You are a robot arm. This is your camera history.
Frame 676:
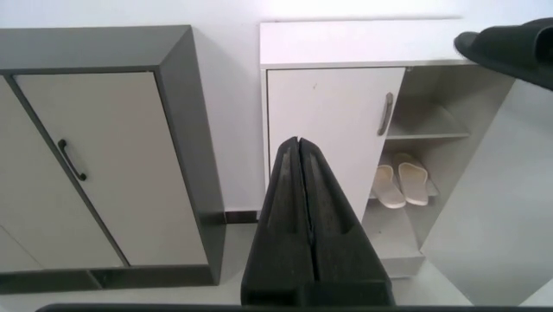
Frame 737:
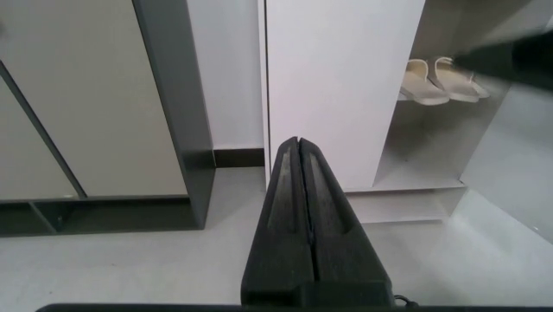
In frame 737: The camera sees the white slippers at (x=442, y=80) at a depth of 626 mm.
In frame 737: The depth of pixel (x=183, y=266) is 705 mm.
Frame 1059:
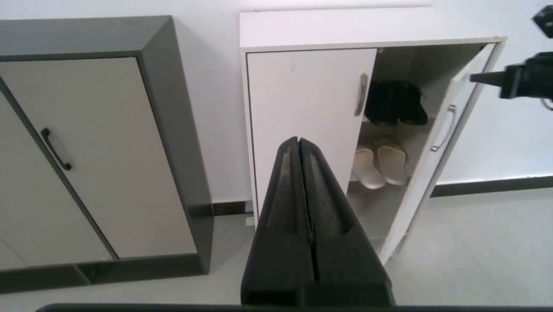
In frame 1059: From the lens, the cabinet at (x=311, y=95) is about 580 mm away.
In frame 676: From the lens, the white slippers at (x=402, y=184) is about 821 mm away.
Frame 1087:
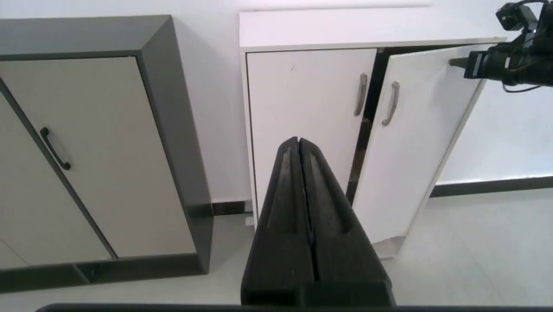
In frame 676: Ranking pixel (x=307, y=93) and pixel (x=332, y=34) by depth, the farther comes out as pixel (x=332, y=34).
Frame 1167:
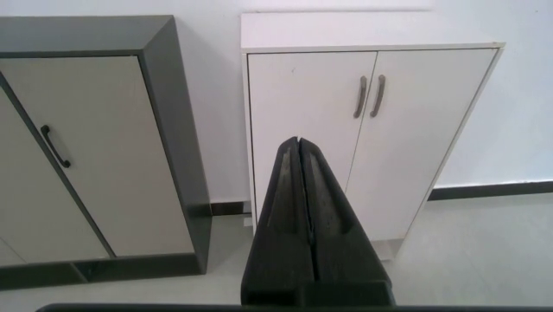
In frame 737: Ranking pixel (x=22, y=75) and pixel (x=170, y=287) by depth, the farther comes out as pixel (x=170, y=287).
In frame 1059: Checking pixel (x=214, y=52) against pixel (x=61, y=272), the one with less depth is pixel (x=214, y=52).
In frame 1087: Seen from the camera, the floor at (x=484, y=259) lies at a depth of 1016 mm.
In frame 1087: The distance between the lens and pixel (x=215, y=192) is 1129 mm.
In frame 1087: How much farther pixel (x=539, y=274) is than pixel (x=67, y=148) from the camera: 373 mm.
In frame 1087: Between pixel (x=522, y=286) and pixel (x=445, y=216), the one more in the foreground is pixel (x=522, y=286).
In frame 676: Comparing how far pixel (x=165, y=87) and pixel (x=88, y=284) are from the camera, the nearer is pixel (x=165, y=87).
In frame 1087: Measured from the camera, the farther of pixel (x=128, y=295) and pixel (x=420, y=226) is pixel (x=420, y=226).
